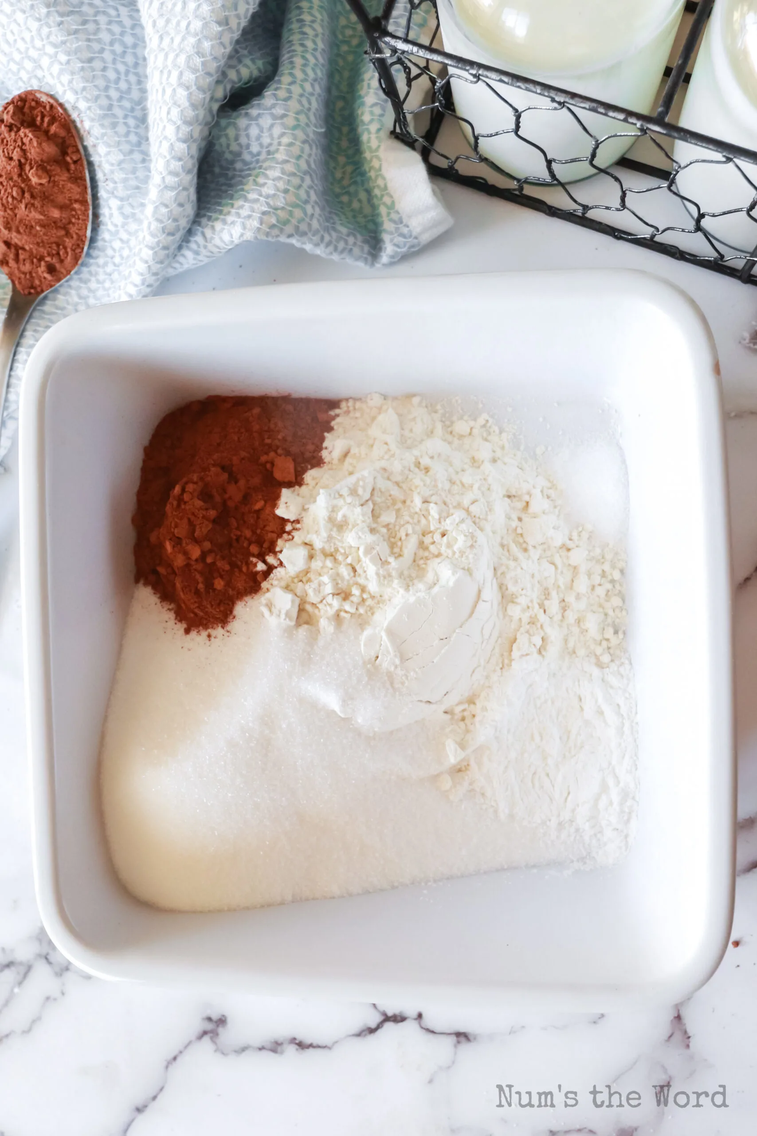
Side to side, the width of the white ceramic baking dish at [668, 629] is about 26 cm.
The distance between the camera and the white ceramic baking dish at [668, 629] comes out to 40 cm.
